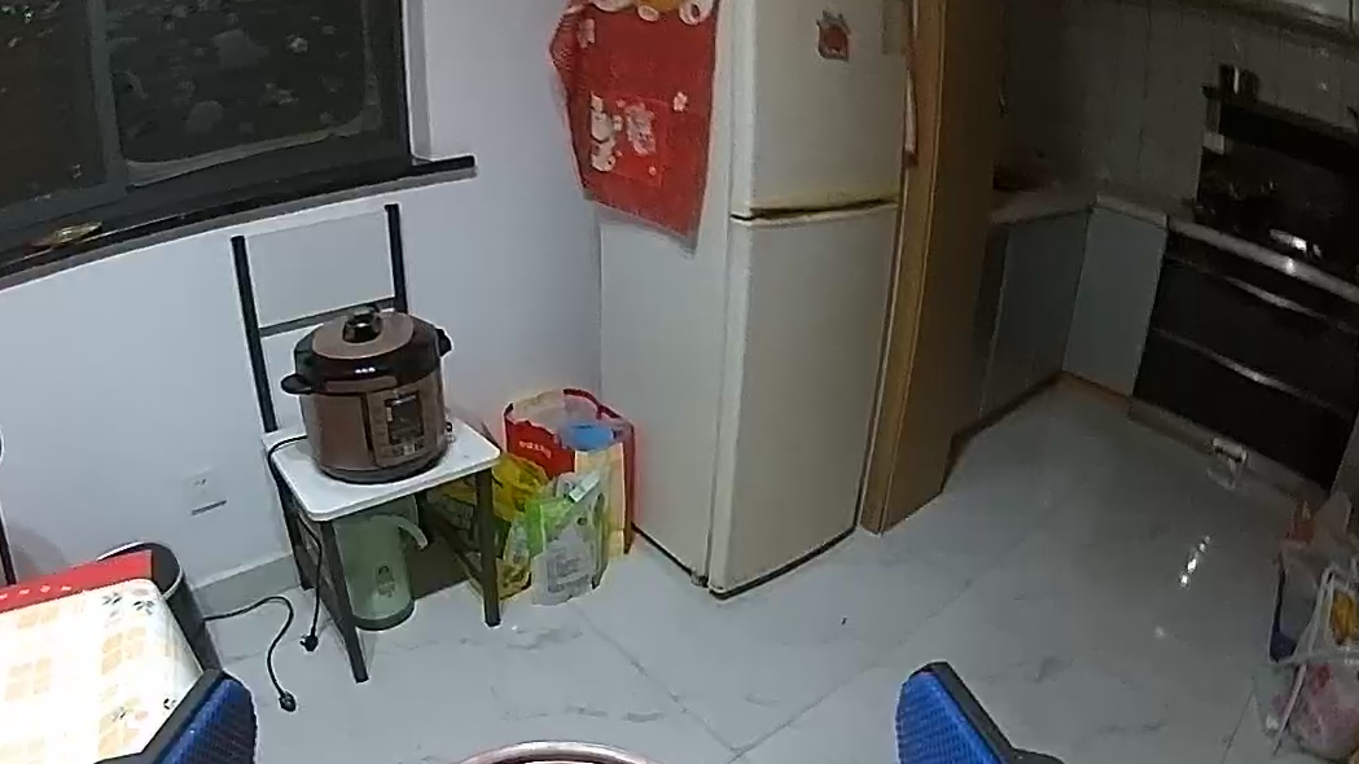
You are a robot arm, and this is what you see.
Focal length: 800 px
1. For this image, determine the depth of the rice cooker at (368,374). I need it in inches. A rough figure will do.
52 in or so.
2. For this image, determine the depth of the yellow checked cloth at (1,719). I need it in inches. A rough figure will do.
21 in or so.
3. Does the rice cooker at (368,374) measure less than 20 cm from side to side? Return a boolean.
False
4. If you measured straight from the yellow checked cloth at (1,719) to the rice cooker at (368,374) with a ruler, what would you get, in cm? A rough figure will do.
Around 88 cm, point to point.
